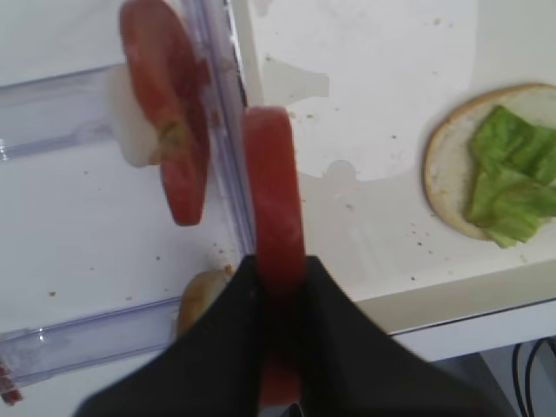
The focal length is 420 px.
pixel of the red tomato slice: (274, 187)
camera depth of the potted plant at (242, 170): not visible
